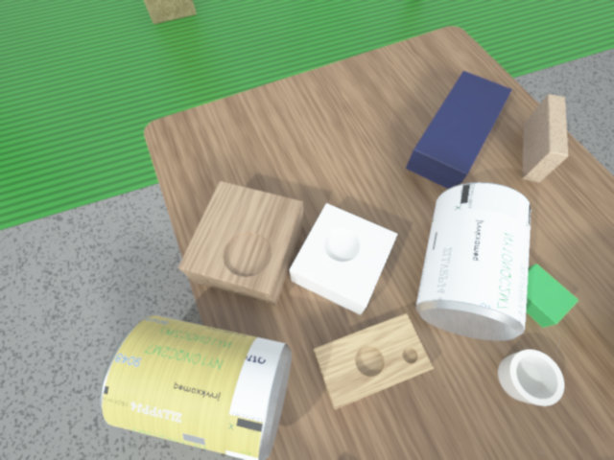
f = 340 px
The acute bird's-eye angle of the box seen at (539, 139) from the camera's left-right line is 74 deg.
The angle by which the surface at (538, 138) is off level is 90 deg.
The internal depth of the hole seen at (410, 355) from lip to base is 0.005 metres.
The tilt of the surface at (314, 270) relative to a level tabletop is 0 deg.
